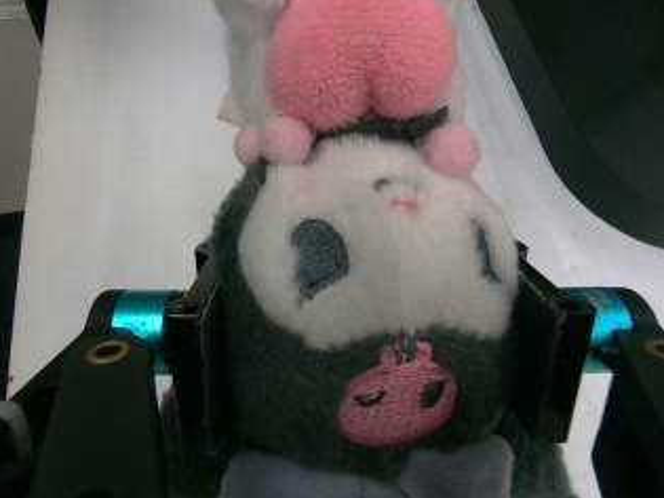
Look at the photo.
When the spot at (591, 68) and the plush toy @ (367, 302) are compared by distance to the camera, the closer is the plush toy @ (367, 302).
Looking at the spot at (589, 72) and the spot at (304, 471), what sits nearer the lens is the spot at (304, 471).
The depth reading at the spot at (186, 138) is twenty-seven centimetres.
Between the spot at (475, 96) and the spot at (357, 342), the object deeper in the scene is the spot at (475, 96).
